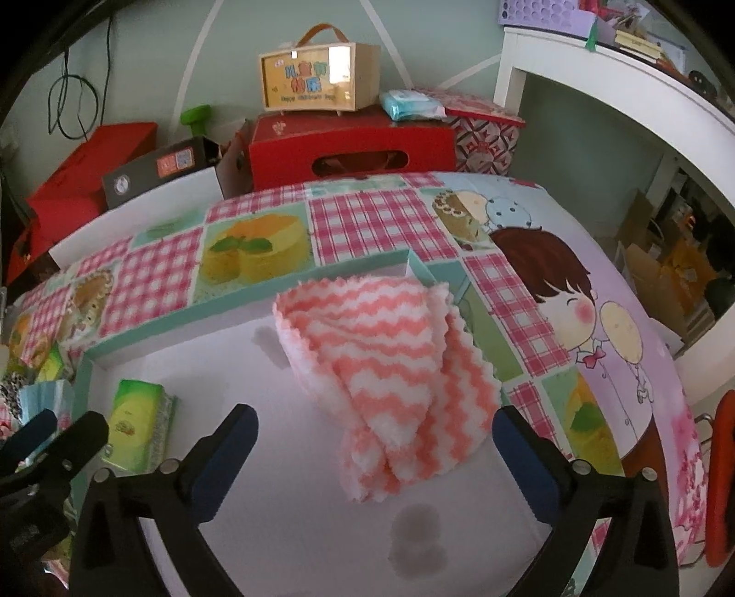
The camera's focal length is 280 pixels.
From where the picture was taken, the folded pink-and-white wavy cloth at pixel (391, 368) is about 131 millimetres away.
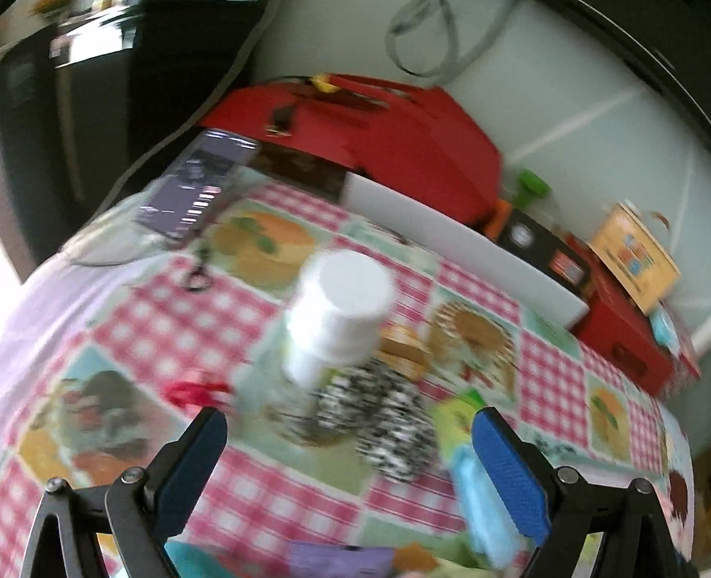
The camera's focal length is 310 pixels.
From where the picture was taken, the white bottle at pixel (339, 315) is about 157 millimetres away.
